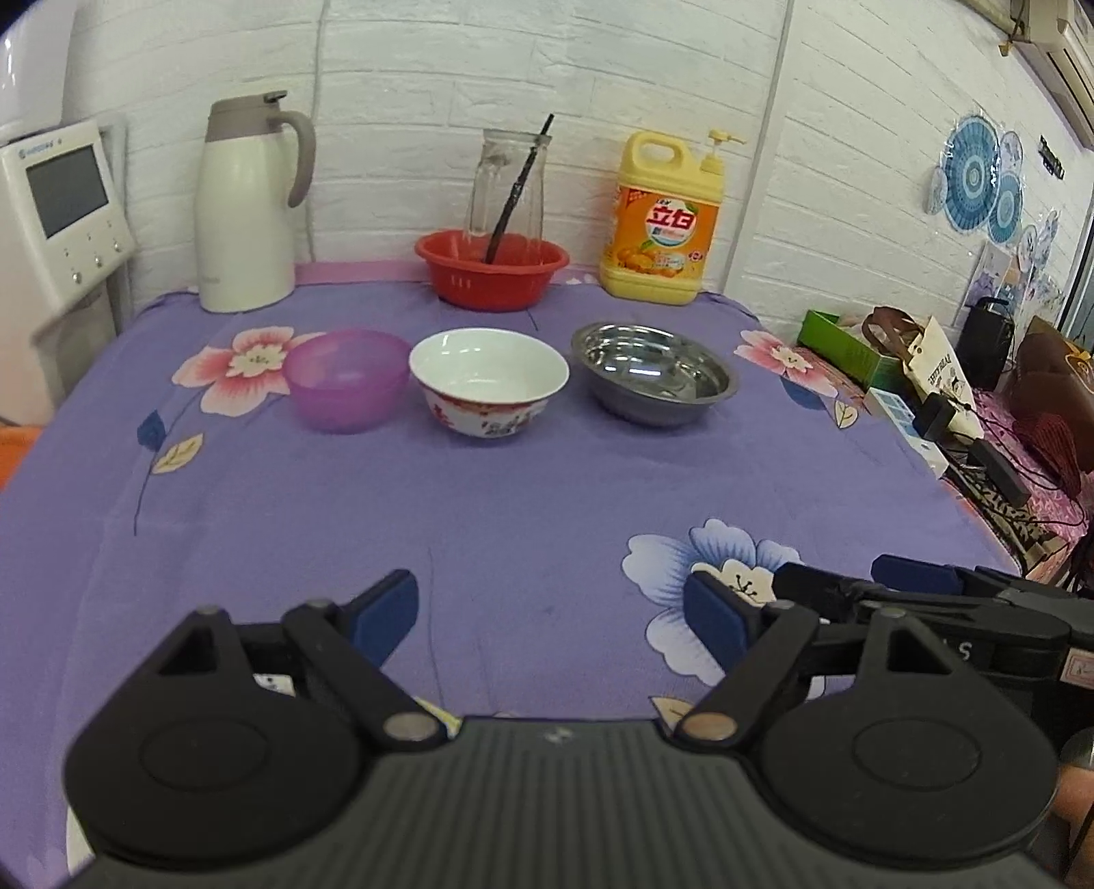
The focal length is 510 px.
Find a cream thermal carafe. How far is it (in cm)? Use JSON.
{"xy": [247, 206], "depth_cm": 42.8}
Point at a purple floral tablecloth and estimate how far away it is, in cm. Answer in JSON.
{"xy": [520, 507], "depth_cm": 31.8}
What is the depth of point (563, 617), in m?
0.256
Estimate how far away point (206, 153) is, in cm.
38.4
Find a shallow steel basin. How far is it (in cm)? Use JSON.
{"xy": [654, 373], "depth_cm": 45.4}
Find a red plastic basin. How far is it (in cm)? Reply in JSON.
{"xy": [493, 269], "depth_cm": 50.3}
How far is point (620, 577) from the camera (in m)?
0.285
